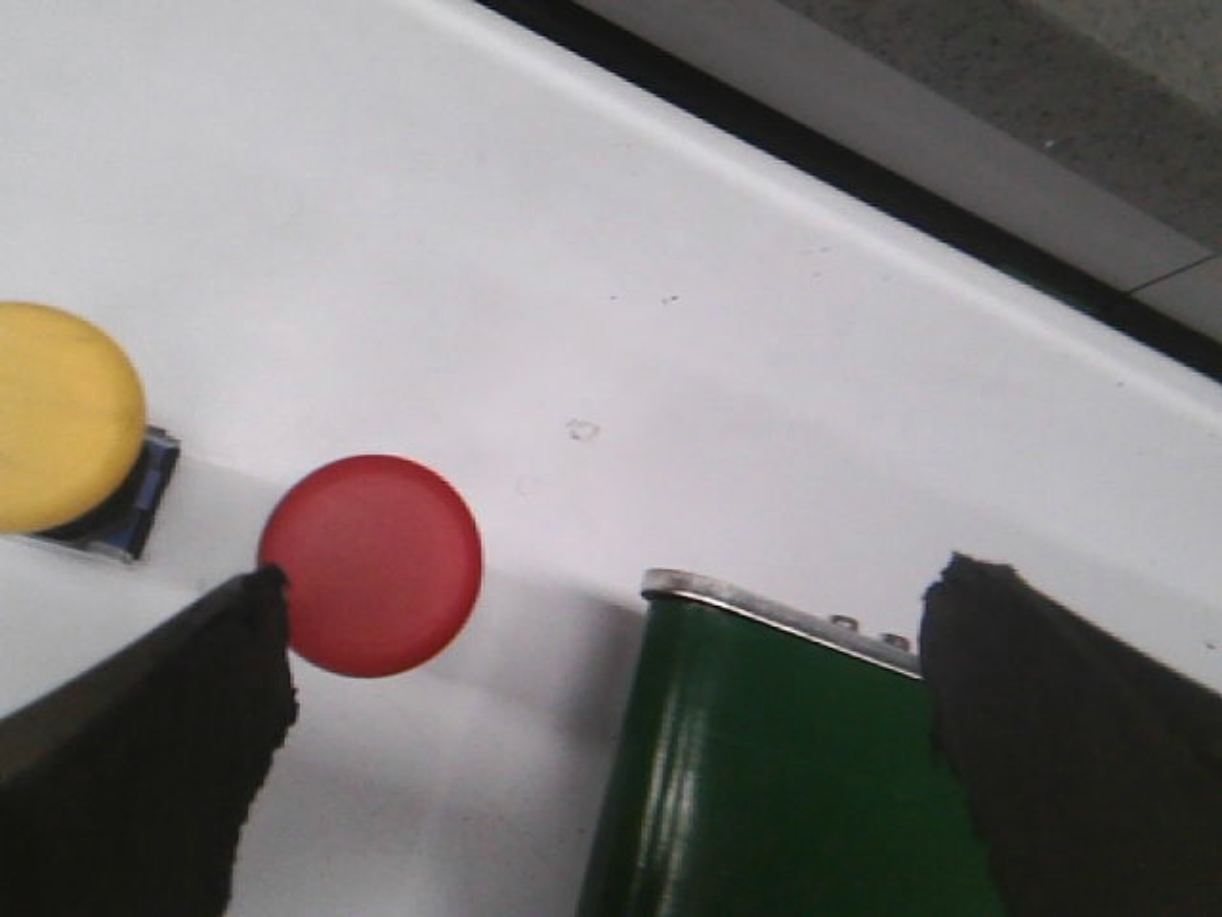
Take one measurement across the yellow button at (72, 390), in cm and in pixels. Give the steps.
Physical size ≈ 3.3 cm
Endpoints: (72, 316), (72, 518)
Size in pixels = 518 - 316 = 202 px
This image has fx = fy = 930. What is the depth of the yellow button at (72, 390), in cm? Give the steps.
Distance from the camera = focal length * physical size / size in pixels = 930 * 3.3 / 202 = 15.2 cm
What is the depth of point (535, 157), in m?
0.28
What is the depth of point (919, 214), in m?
0.33
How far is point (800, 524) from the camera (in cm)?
28.2
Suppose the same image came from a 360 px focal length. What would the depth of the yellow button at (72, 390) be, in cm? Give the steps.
Distance from the camera = focal length * physical size / size in pixels = 360 * 3.3 / 202 = 5.9 cm
